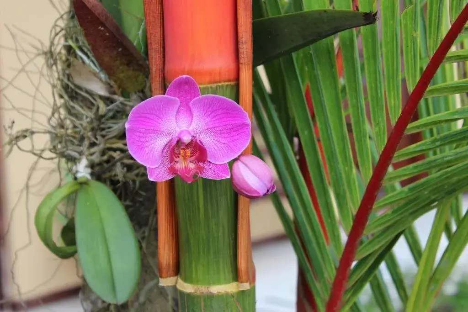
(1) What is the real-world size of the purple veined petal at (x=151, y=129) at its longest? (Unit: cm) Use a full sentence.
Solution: Based on the photo, the length of the purple veined petal at (x=151, y=129) is estimated at 4.9 cm.
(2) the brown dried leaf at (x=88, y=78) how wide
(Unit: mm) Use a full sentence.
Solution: The brown dried leaf at (x=88, y=78) is approximately 19 mm in width.
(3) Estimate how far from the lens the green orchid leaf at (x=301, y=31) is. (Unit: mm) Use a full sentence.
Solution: From the lens, the green orchid leaf at (x=301, y=31) is about 446 mm away.
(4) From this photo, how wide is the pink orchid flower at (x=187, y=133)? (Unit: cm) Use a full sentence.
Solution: To grasp the pink orchid flower at (x=187, y=133), the gripper must open about 8.5 cm.
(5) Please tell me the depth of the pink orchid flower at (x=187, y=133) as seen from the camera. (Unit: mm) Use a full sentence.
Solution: The depth of the pink orchid flower at (x=187, y=133) is 404 mm.
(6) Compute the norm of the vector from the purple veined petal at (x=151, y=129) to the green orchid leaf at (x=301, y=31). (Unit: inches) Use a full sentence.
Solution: The purple veined petal at (x=151, y=129) and the green orchid leaf at (x=301, y=31) are 5.4 in apart.
